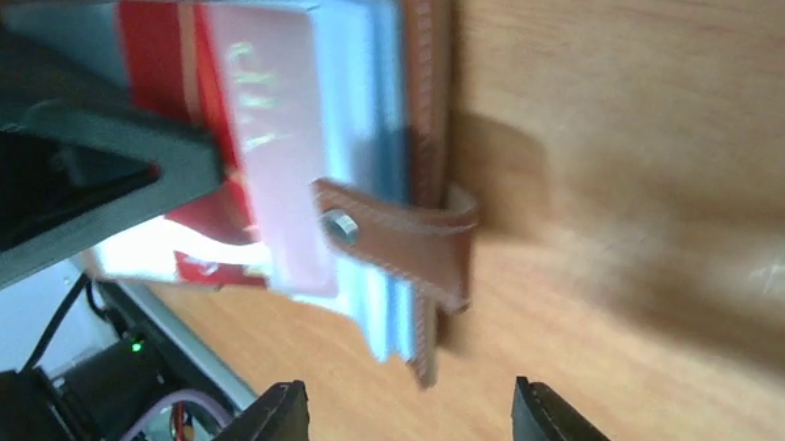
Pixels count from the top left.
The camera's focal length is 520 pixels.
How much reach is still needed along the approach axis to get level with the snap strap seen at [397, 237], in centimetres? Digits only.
2.0
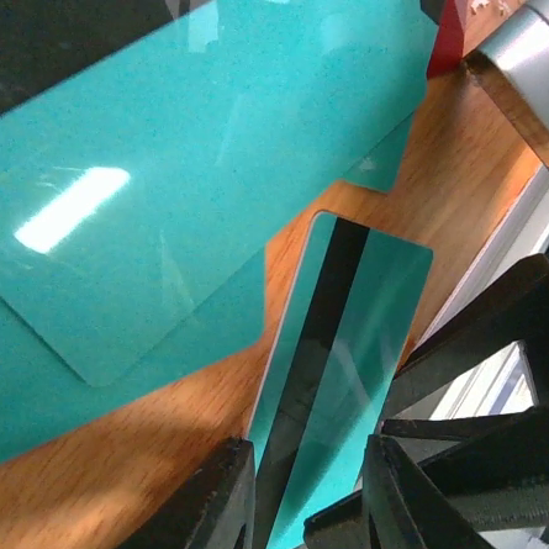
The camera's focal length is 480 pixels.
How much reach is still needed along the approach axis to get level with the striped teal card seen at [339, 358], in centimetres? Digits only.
2.3
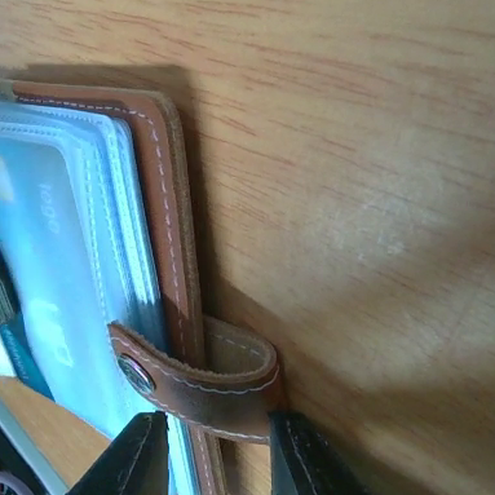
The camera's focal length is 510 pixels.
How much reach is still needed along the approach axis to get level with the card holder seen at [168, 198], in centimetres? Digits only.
0.8
